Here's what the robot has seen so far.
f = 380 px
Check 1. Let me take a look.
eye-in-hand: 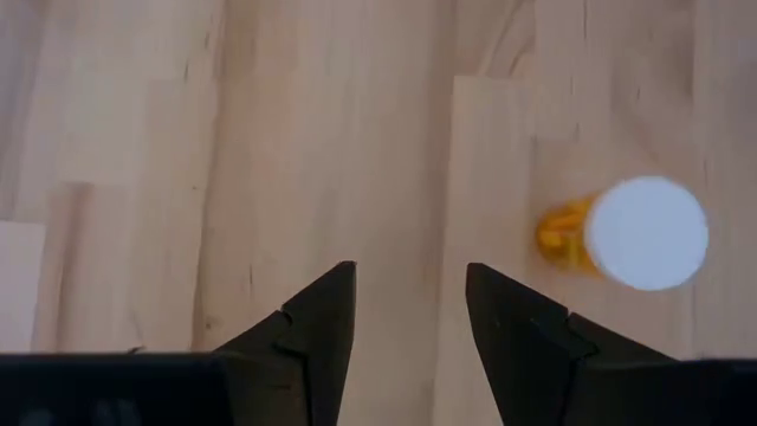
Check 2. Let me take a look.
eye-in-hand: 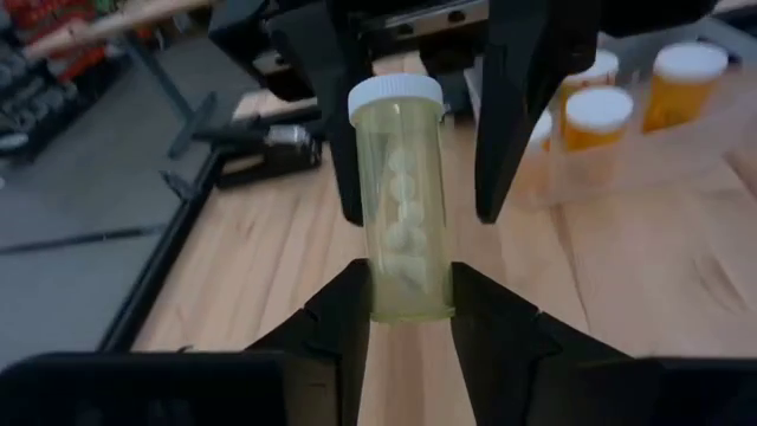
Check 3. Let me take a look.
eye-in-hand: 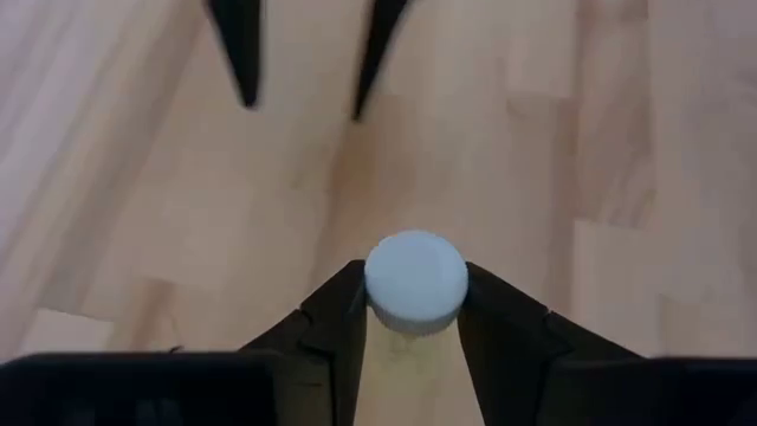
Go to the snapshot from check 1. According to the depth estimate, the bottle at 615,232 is 15.2cm from the camera.
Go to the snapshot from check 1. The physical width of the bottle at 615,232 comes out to 4.1cm.
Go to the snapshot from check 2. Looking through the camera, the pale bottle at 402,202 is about 10.0cm away.
